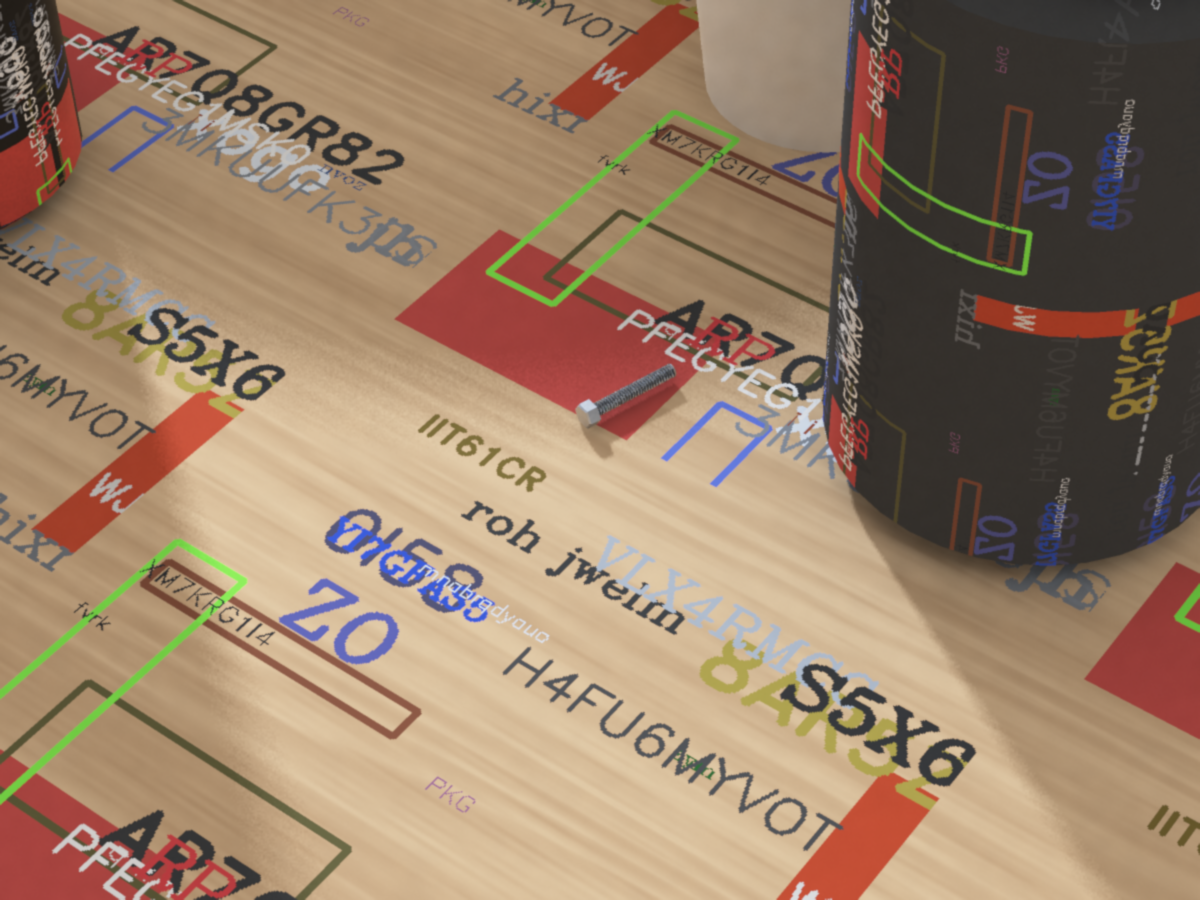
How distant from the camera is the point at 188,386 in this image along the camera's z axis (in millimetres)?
515

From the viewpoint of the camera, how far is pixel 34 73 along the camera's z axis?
1.732 feet

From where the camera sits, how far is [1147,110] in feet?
1.300

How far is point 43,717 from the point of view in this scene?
457 mm

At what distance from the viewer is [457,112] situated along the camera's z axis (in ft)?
1.890

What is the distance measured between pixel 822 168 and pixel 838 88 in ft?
0.064

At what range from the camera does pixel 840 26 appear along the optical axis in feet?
1.758

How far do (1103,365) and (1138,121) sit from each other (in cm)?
5.2

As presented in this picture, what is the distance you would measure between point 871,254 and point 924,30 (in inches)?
2.09

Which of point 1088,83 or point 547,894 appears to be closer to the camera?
point 1088,83

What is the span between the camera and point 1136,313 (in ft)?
1.402

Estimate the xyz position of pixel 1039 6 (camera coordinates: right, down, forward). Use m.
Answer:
(0.067, -0.067, 0.389)

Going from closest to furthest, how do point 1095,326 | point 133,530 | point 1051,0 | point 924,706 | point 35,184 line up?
point 1051,0 < point 1095,326 < point 924,706 < point 133,530 < point 35,184

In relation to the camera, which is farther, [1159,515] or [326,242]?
[326,242]

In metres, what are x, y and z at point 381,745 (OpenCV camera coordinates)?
(-0.038, 0.052, 0.451)

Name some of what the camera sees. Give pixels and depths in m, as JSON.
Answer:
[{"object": "bolt", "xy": [621, 396], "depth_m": 0.507}]

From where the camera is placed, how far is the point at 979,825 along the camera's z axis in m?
0.438

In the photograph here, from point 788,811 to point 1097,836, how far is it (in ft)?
0.172
